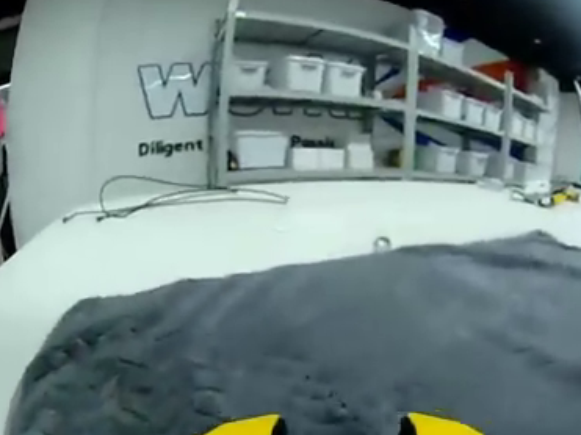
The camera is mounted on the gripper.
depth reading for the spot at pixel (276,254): 0.39 metres
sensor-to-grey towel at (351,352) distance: 0.19 metres
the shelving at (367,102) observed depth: 2.35 metres
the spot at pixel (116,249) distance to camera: 0.43 metres
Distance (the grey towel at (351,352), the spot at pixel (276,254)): 0.21 metres
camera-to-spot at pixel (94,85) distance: 2.12 metres
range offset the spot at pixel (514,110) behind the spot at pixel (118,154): 1.28 metres
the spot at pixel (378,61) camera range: 2.99 metres
